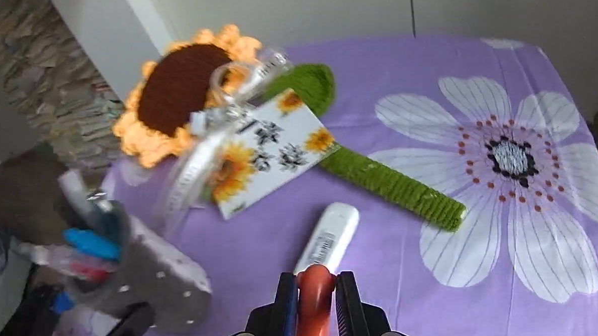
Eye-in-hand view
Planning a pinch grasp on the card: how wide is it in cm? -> Approximately 10.2 cm.
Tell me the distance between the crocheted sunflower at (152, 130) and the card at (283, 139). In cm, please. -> Approximately 16.8 cm.
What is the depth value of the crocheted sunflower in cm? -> Approximately 30.9 cm.
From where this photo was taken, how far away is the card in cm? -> Approximately 25.9 cm.
